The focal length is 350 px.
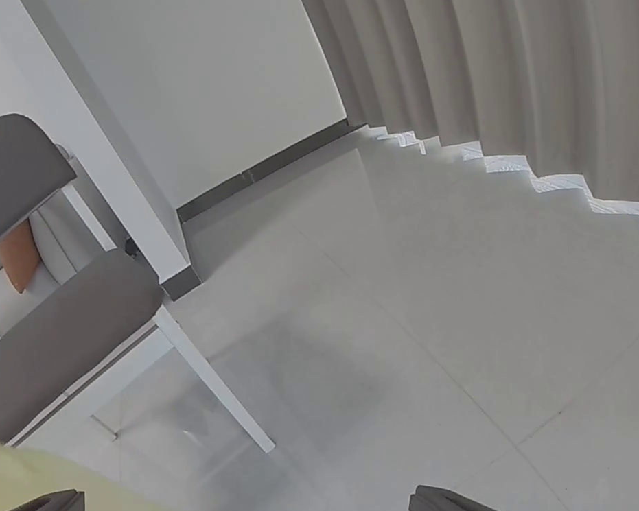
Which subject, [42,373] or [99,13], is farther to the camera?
[99,13]

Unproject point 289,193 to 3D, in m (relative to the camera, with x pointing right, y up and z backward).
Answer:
(-0.141, 0.304, -1.734)

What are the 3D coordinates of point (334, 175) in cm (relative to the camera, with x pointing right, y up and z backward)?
(7.6, 38.1, -171.6)

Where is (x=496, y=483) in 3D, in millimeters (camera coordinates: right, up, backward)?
(312, -356, -496)

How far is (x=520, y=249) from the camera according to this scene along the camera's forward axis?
0.928 meters

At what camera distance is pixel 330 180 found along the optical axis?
168.2 centimetres

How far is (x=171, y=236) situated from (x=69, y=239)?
0.367m

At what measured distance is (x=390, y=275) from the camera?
3.306 feet

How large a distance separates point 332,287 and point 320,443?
1.584 ft

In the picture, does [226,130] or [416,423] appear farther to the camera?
[226,130]

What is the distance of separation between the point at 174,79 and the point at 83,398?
1708 millimetres

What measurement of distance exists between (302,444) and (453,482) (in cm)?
30.3

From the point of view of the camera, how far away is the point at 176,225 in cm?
155.7

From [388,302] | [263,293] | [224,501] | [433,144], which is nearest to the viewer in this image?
[224,501]

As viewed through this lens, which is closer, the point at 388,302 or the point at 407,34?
the point at 388,302

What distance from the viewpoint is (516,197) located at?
1121 millimetres

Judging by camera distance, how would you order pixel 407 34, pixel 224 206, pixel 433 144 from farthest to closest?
pixel 224 206 > pixel 433 144 > pixel 407 34

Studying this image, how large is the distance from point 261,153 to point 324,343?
1.389m

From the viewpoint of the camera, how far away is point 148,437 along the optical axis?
769 millimetres

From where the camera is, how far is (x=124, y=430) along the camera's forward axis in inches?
31.72

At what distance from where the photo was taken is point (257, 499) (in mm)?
577

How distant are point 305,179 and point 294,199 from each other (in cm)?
19.9

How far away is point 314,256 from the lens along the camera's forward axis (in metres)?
1.218
